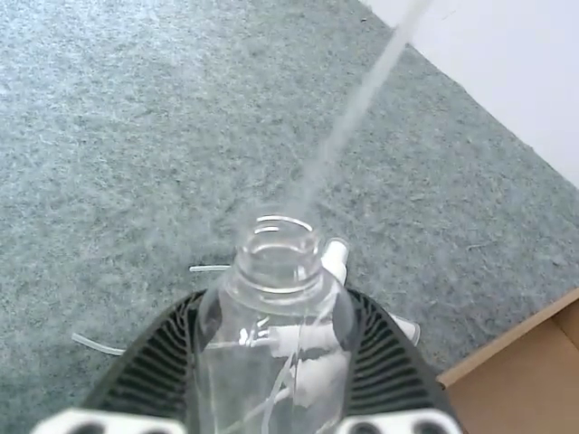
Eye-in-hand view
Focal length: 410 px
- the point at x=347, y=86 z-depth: 38.6 cm.
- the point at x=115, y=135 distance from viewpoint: 29.1 cm.
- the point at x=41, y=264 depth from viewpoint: 23.1 cm.
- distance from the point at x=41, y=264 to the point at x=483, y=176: 33.9 cm.
